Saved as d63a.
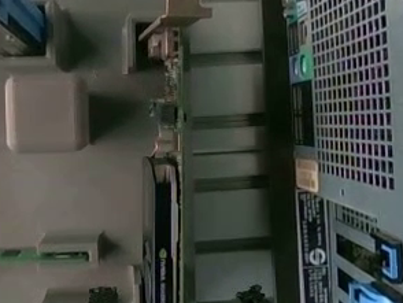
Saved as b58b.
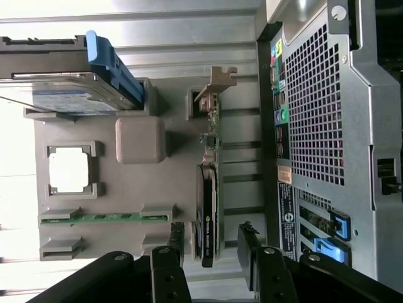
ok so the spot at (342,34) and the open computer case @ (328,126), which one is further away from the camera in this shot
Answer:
The open computer case @ (328,126)
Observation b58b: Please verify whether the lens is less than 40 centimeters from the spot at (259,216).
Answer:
Yes
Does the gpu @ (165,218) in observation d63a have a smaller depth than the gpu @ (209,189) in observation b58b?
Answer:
No
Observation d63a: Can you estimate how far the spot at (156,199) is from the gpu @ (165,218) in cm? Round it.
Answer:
About 1 centimeter
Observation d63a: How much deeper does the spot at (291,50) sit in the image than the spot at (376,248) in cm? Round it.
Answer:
About 9 centimeters
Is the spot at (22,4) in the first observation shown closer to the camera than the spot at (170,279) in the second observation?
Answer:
No
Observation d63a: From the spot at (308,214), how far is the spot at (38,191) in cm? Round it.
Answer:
About 17 centimeters
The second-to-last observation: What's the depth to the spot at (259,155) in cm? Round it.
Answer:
About 35 centimeters
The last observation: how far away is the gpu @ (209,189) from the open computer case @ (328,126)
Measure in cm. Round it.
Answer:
About 11 centimeters
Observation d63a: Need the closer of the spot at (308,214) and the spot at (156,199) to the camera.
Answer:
The spot at (156,199)
